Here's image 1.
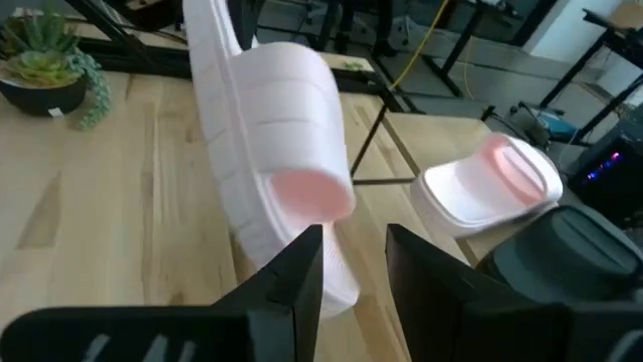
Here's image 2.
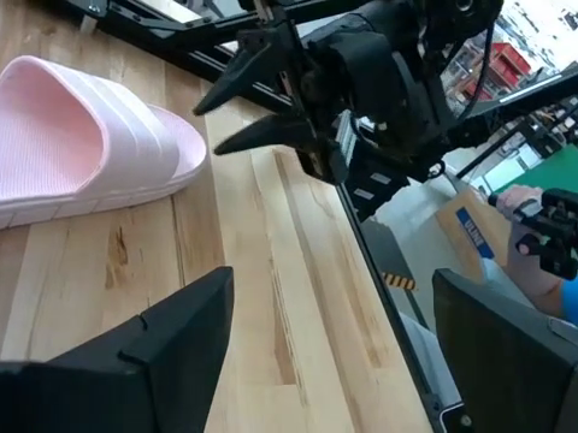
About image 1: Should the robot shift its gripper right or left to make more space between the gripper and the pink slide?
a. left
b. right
a.
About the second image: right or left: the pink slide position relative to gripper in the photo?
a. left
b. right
a.
